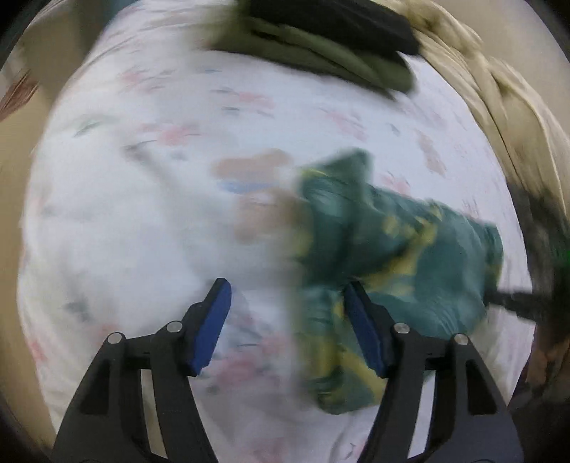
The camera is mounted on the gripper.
> As seen in the photo, which lies farther from the camera: the spot at pixel (133, 377) or the spot at pixel (168, 107)?
the spot at pixel (168, 107)
> As seen in the photo, which lies farther from the camera: the spot at pixel (444, 141) or the spot at pixel (274, 251)?
the spot at pixel (444, 141)
> As seen in the photo, which lies farther from the camera: the spot at pixel (306, 45) or the spot at pixel (315, 72)?
the spot at pixel (315, 72)
> I'm wondering how far the spot at pixel (143, 187) is from the spot at pixel (274, 251). I need it in cm.
9.2cm
